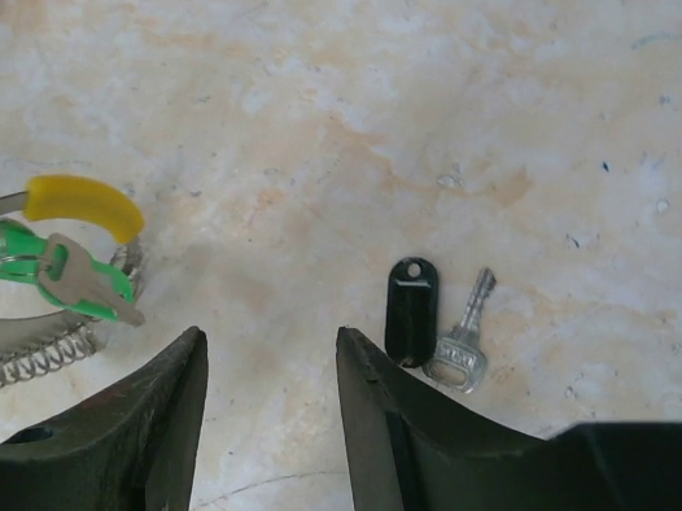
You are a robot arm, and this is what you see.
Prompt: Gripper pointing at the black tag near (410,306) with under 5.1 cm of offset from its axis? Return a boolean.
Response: False

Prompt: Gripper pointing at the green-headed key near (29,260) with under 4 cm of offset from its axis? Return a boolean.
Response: False

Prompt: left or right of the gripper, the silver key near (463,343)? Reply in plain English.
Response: Pretty sure it's right.

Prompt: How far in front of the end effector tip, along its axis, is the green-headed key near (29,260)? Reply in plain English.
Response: Approx. 3.4 cm.

